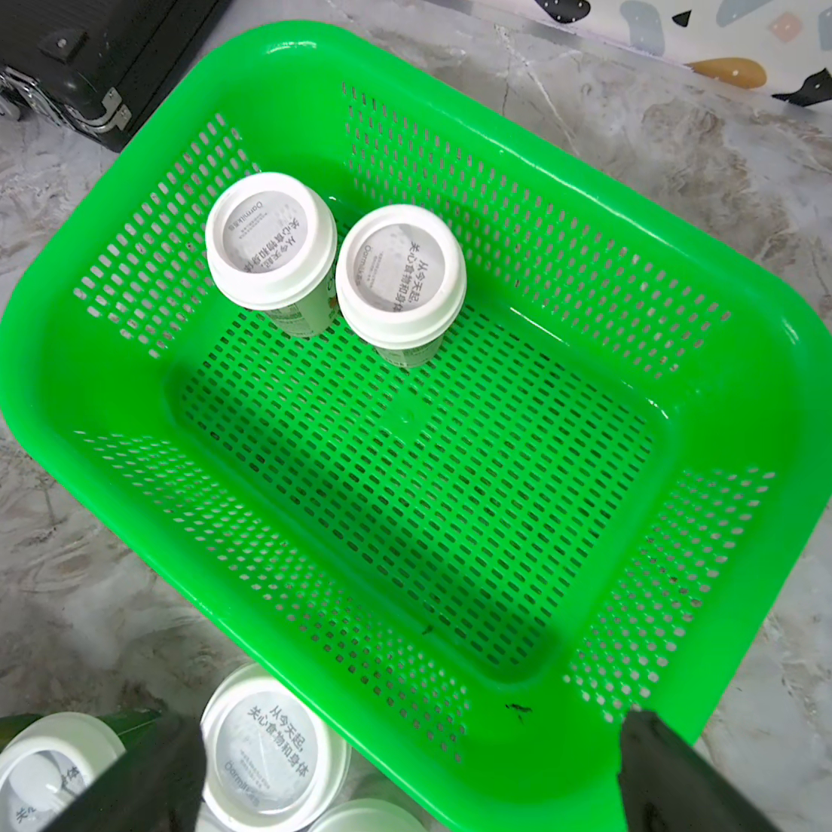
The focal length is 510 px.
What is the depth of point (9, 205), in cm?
39.7
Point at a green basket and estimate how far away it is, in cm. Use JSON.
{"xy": [494, 541], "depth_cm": 31.1}
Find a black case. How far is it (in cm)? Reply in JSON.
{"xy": [83, 61], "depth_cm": 33.8}
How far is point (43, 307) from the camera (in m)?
0.262
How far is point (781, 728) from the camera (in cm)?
28.6
